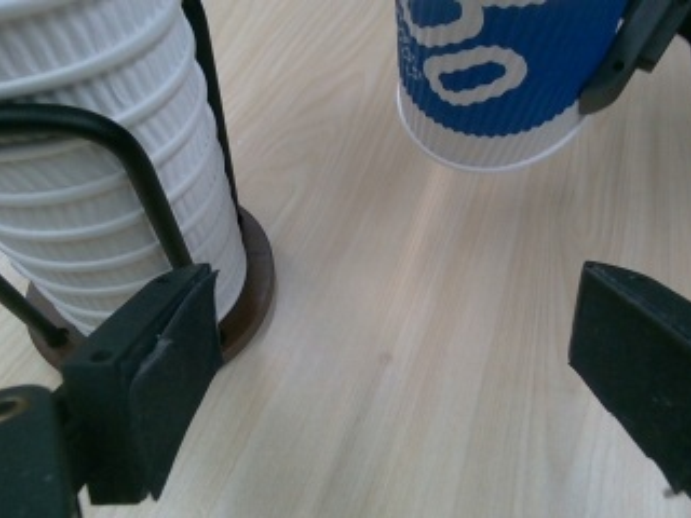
In this photo, does the point at (42, 372) lie less than 30 cm from the point the shot was taken from? Write 1 for yes and 0 for no. 1
Depth to the point at (253, 139), please. No need to be exact. About 29 cm.
How long would a straight line from the point at (245, 160) to the point at (422, 318) be? No need to be exact. About 14 cm.
The point at (618, 232) is less than 10 cm from camera, true? Write 1 for yes and 0 for no. 0
Checking: how far is the point at (245, 160) from my camera right now? No need to be exact. About 27 cm.
Find the distance between the point at (422, 318) and the camera. No need to be exact. About 22 cm.
how far away is the point at (489, 182) from the point at (253, 139)
No need to be exact. About 14 cm.
Is the point at (489, 182) nearer than 20 cm to the camera or not? Write 1 for yes and 0 for no. 0
